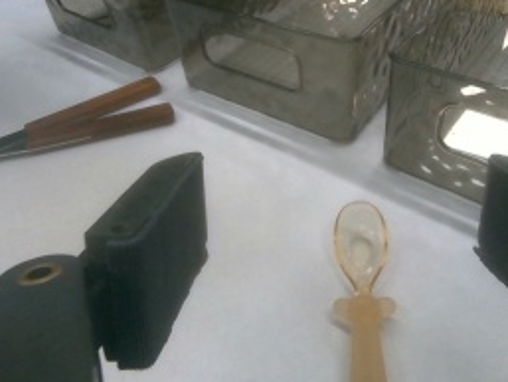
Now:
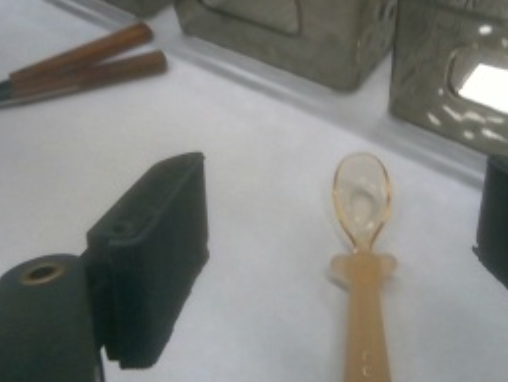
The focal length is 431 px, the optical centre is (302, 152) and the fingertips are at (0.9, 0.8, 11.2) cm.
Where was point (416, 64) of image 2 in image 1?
[407, 117]
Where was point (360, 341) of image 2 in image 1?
[363, 381]
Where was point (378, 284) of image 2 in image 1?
[379, 325]
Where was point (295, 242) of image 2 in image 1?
[299, 286]
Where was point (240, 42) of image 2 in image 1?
[243, 96]
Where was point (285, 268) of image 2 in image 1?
[290, 311]
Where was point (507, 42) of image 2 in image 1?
[489, 102]
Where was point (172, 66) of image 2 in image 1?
[180, 117]
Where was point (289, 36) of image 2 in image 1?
[290, 91]
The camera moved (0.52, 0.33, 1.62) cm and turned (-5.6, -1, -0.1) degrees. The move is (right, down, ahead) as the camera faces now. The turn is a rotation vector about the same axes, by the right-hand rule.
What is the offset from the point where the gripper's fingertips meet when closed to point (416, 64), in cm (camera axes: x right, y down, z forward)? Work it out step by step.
Match in image 1: (407, 117)
Lens distortion: small, but the point shifts too little to triangulate reliably
Estimated depth ~ 21.6 cm
Right of the camera = (x - centre x) * depth / focal length = (416 - 302) * 21.6 / 431 = 5.7 cm
Down from the camera = (y - centre y) * depth / focal length = (64 - 152) * 21.6 / 431 = -4.4 cm
Offset = (right, down, depth) - fingertips = (5.7, -4.4, 21.6) - (0.9, 0.8, 11.2) = (4.8, -5.2, 10.4) cm
Between the fingers? no
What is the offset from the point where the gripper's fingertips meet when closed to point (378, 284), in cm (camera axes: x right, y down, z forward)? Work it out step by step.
Match in image 1: (379, 325)
Lens distortion: small
Without the rotation = (379, 325) rotated by (5.6, 1, 0.1) degrees = (384, 278)
Shift in x = 384 - 378 = 6 px, too small to triangulate
Estimated depth ~ 17.4 cm
Right of the camera = (x - centre x) * depth / focal length = (378 - 302) * 17.4 / 431 = 3.1 cm
Down from the camera = (y - centre y) * depth / focal length = (284 - 152) * 17.4 / 431 = 5.3 cm
Offset = (right, down, depth) - fingertips = (3.1, 5.3, 17.4) - (0.9, 0.8, 11.2) = (2.2, 4.5, 6.2) cm
Between the fingers? no
